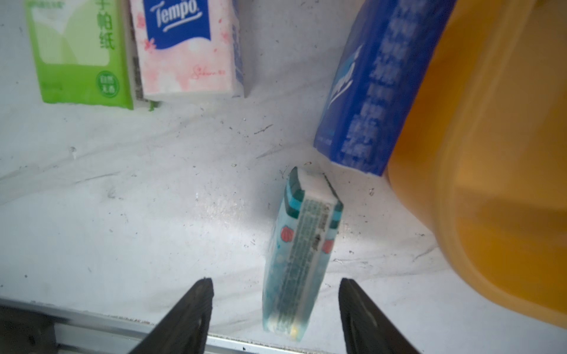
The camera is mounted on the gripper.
The off-center distance of the green packet from the gripper centerline is 10 cm left.
In the tool frame, the up-or-down offset from the tool line to the blue pack at pixel 396,30 is 10 cm up.
For the fingers to point right at the green packet, the wrist-cam view says move up.
The camera depth at the green packet is 10 cm.
Relative to my fingers, the blue pack at pixel 396,30 is on my right.
